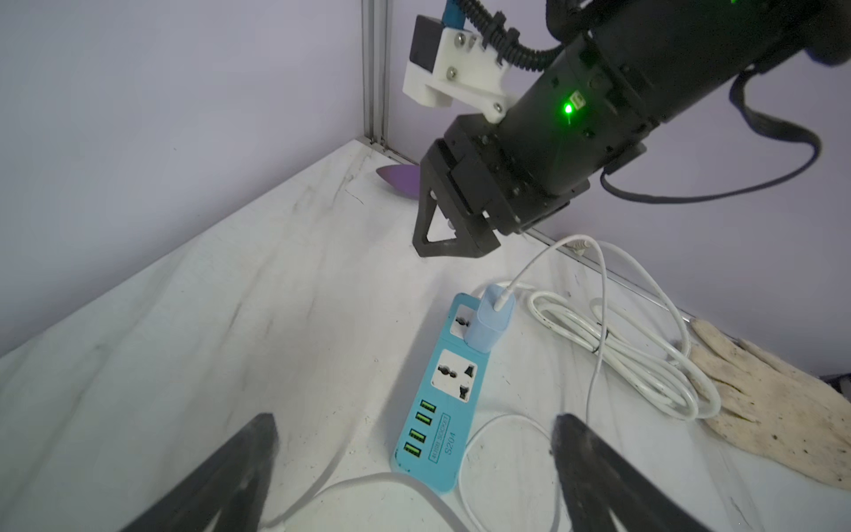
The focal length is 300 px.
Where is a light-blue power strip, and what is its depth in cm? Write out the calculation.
Pixel: (435, 433)
Edge pixels: (421, 382), (476, 402)
Span in the image = √((476 - 421)² + (402 - 382)²) = 59 px
True span ≈ 5.1 cm
Depth = focal length × true span / span in the image = 300 × 5.1 / 59 = 25.9 cm
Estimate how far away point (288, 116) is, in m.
0.401
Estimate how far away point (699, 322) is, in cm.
36.6
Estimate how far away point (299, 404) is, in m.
0.264
